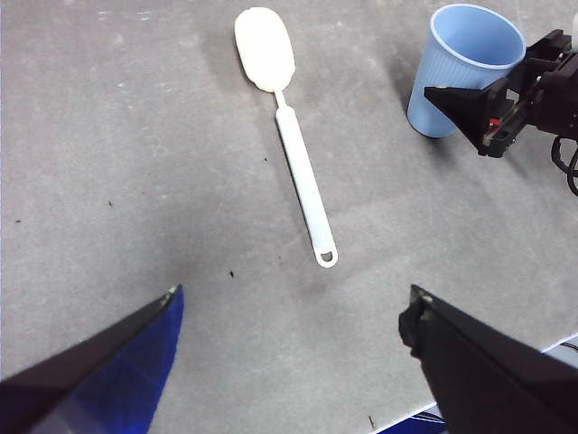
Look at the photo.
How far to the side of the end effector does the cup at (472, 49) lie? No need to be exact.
Right by 17 cm
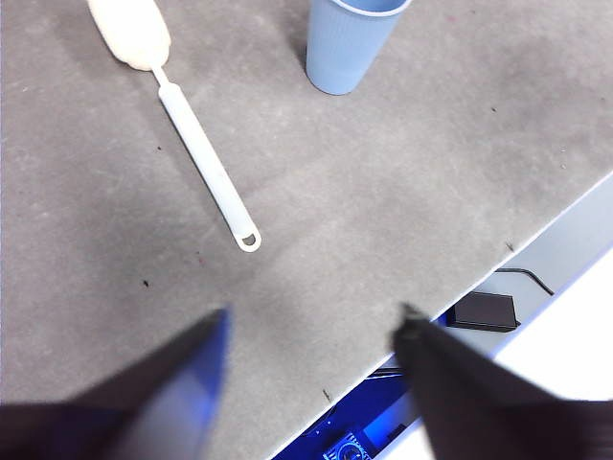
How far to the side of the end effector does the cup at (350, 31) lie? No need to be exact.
Right by 3 cm
